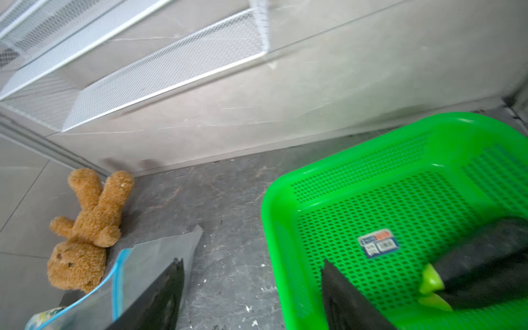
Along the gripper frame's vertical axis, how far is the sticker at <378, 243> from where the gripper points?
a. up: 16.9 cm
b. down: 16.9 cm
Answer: b.
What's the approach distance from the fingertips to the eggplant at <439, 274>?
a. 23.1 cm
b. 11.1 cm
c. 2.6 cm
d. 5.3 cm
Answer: b.
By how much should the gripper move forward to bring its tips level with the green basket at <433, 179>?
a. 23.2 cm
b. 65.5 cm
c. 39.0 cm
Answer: a.
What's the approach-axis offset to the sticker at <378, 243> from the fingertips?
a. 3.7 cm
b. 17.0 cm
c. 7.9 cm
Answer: b.
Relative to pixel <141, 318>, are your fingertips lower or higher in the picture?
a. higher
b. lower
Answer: a.
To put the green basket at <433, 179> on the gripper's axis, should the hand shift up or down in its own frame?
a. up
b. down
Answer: b.
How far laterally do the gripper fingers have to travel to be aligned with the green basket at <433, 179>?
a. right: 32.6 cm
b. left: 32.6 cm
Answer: a.
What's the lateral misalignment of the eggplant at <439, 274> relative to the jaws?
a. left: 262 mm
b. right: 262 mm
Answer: b.
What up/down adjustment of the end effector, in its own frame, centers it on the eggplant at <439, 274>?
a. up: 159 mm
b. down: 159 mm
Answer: b.
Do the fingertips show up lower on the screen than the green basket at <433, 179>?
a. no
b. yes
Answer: b.
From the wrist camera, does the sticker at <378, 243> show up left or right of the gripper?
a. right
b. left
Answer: a.
